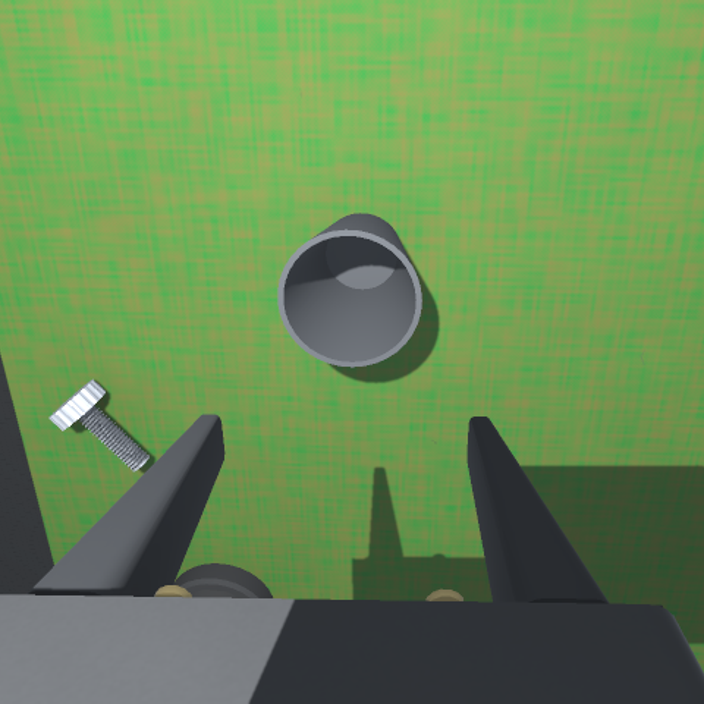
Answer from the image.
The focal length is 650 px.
To bring the tool in line with the bolt @ (99, 424), nudge it left.
The gap from the gripper tips to the cup @ (351, 292) is around 27.8 centimetres.
In the wrist camera frame, the gripper points at the spot at pixel (389, 502) by going down.
